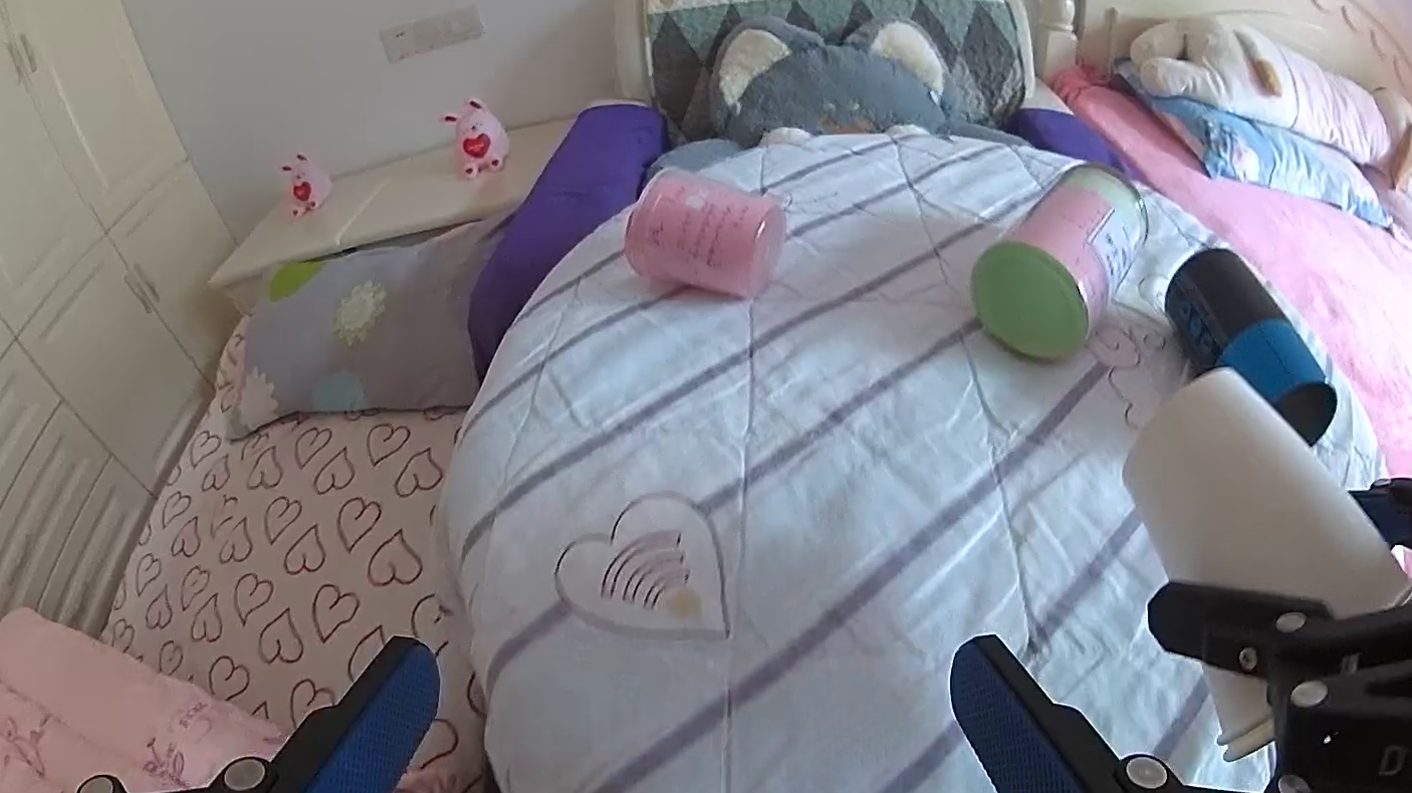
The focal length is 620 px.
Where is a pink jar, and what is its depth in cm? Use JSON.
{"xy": [695, 231], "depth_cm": 29.9}
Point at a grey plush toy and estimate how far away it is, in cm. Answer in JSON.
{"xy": [779, 77], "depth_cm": 81.0}
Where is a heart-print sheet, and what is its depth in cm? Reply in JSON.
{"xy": [282, 553], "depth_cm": 81.6}
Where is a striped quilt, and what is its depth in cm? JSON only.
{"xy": [729, 534], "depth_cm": 23.7}
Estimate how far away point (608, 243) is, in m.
0.385
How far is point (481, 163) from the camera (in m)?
1.078
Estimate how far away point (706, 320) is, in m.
0.319
